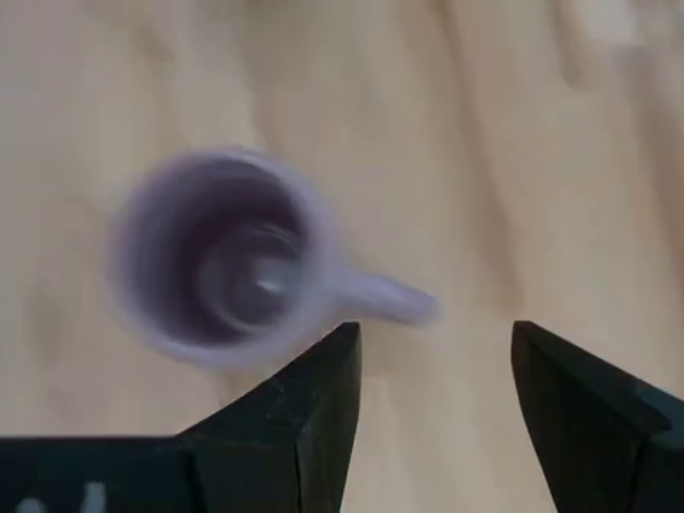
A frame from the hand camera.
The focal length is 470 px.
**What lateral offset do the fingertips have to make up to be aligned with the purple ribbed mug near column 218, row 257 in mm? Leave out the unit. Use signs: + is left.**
108

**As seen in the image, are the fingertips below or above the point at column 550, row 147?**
below

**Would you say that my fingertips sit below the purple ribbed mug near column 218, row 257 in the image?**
yes

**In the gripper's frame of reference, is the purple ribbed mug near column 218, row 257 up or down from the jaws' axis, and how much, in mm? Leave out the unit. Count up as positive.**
-31

